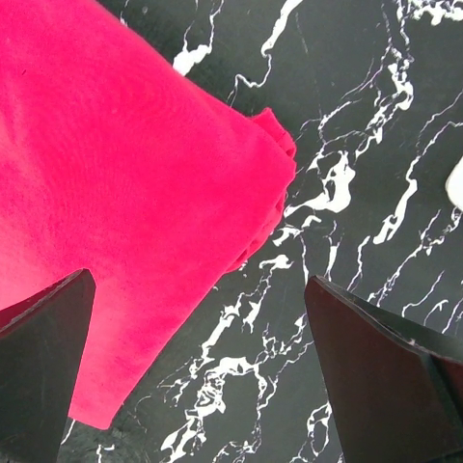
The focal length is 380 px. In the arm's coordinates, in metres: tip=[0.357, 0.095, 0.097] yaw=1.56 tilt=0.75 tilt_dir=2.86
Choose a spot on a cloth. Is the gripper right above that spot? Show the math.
Cloth: at (54, 151)
Where the gripper would land: (174, 259)
Offset right in the picture ≈ -0.056 m
Offset up in the picture ≈ 0.053 m
Picture right, in the arm's axes = (cos(yaw), sin(yaw)) = (cos(1.56), sin(1.56)) = (0.011, 1.000)
Picture up, in the arm's axes = (-sin(yaw), cos(yaw)) = (-1.000, 0.011)
Move = offset right × picture right + offset up × picture up = -0.056 × (0.011, 1.000) + 0.053 × (-1.000, 0.011) = (-0.054, -0.055) m
New position = tip + move = (0.357, 0.095) + (-0.054, -0.055) = (0.303, 0.040) m
Length of the move = √((-0.054)² + (-0.055)²) = 0.077 m
Lined up (within 0.02 m)? 0.077 ≥ 0.02, so no
